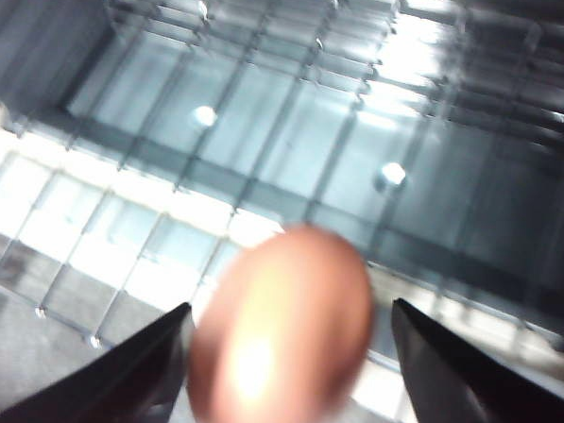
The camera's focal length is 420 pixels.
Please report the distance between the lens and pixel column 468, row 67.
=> ~9.0in
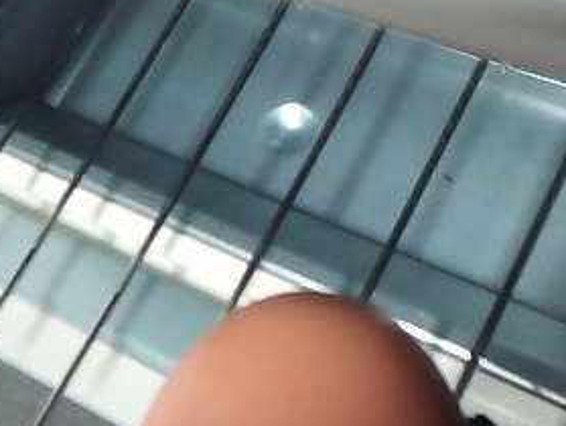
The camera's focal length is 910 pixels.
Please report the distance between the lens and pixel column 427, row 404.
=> ~4.0in
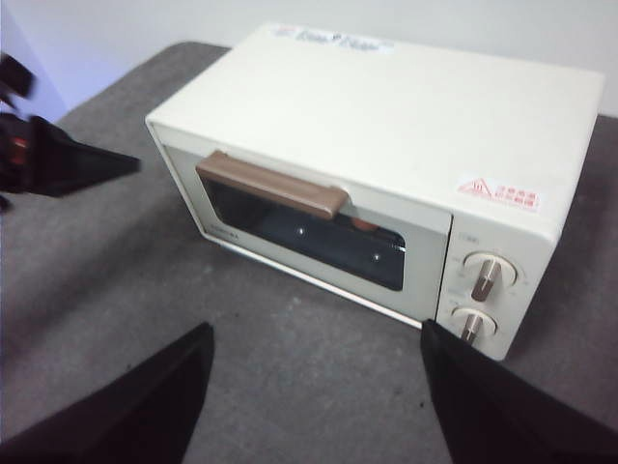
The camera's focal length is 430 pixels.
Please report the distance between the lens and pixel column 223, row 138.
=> ~14.8in
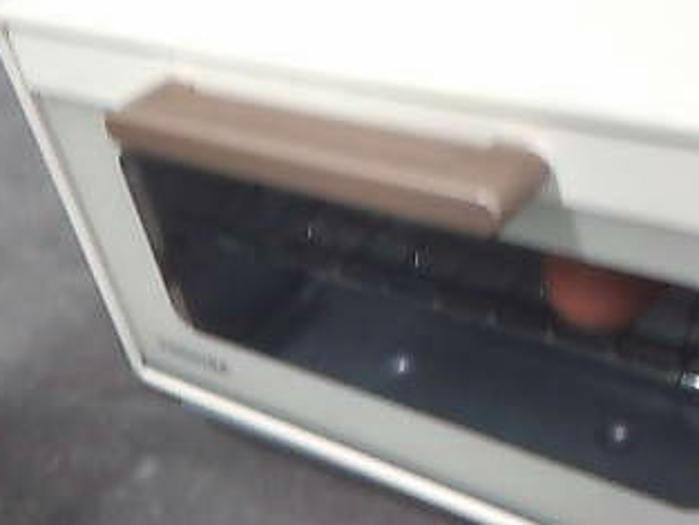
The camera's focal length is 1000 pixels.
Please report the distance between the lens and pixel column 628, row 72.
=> ~9.9in
